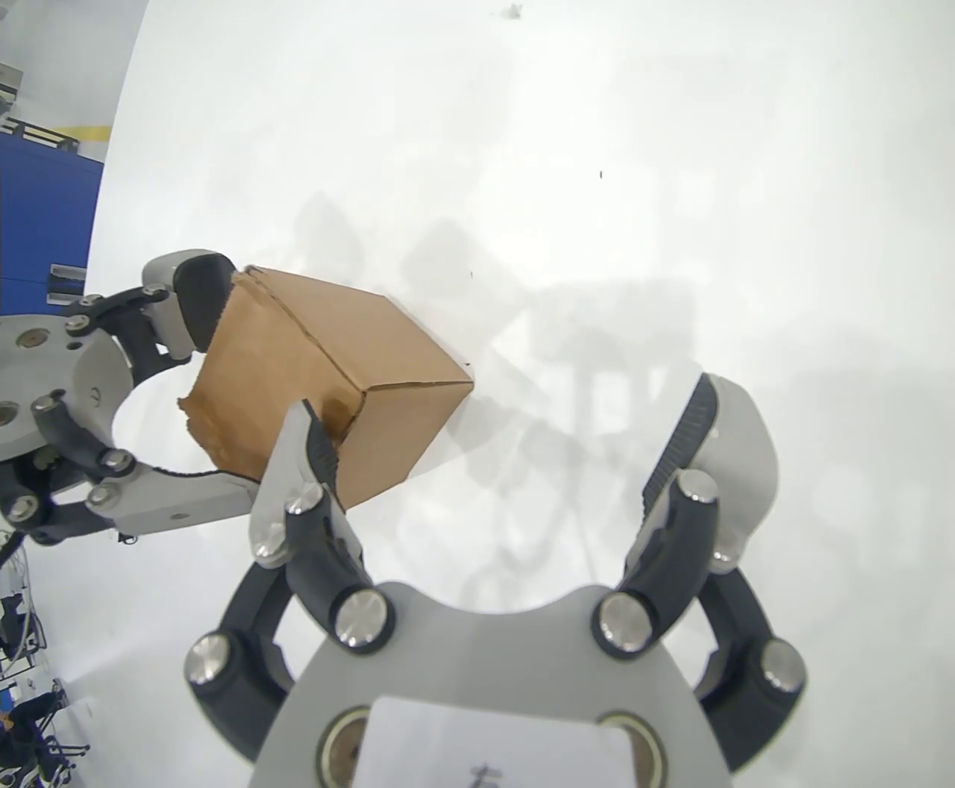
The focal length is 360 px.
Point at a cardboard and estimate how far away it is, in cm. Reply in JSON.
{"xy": [289, 337], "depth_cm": 13.0}
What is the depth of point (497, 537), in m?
0.19
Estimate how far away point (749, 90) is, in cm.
14.2
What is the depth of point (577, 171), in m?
0.17
